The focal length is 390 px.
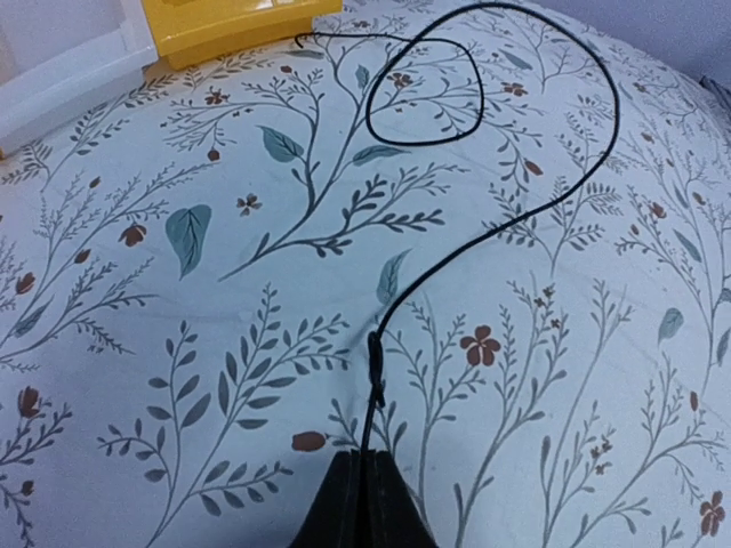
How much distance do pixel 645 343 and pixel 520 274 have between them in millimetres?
62

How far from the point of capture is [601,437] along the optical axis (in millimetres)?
106

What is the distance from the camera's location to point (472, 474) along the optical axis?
10.0 cm

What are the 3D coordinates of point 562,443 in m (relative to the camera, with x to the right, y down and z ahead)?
(0.064, 0.056, 0.105)

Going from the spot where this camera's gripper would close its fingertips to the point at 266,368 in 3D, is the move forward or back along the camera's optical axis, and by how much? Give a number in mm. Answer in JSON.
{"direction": "forward", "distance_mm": 21}

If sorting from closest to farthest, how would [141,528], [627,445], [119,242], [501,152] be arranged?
[141,528], [627,445], [119,242], [501,152]

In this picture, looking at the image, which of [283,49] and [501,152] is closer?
[501,152]

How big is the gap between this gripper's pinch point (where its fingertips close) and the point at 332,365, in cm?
3.3

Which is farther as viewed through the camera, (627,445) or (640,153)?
(640,153)

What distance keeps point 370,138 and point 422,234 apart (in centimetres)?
6.0

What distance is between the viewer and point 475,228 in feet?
0.49

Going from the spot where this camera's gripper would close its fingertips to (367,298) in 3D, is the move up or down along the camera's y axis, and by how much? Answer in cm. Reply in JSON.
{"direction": "up", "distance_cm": 4.2}

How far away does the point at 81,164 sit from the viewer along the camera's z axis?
0.16m

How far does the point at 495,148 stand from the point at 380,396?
134 millimetres

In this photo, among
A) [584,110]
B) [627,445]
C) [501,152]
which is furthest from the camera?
[584,110]

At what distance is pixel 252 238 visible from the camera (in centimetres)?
14.1

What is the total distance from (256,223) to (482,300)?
8.8cm

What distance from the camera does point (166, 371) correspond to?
110 millimetres

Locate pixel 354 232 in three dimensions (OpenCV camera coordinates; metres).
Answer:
(-0.003, -0.014, 0.145)

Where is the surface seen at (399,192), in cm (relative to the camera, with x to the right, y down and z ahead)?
(1.5, -3.1, 15.8)

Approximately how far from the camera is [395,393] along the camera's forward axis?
11.3 centimetres

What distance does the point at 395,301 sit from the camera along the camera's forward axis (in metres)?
0.13

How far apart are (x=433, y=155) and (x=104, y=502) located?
0.19 meters

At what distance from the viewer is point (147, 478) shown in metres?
0.09

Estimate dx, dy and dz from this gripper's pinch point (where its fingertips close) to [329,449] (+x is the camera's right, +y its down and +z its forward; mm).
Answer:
(-10, -1, 9)

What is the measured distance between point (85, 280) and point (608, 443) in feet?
0.65

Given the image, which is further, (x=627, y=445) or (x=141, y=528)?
(x=627, y=445)
